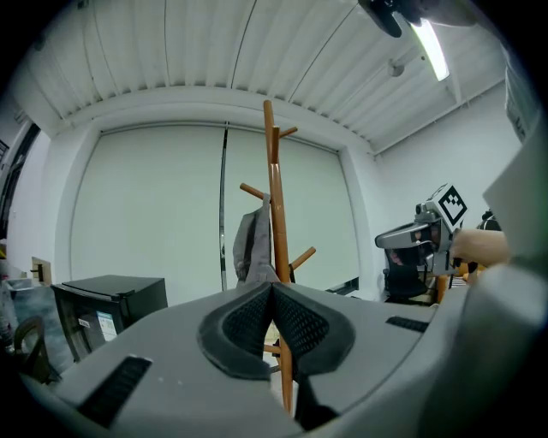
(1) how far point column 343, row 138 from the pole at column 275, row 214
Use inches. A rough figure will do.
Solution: Approx. 87 in.
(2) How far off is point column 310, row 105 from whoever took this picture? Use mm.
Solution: Approx. 1447 mm.
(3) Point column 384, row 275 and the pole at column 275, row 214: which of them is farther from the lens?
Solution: Point column 384, row 275.
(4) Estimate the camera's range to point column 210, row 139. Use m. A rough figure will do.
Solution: Approx. 1.22 m.
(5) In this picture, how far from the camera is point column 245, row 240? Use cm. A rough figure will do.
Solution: Approx. 29 cm.
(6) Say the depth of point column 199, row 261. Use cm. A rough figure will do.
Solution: Approx. 96 cm.
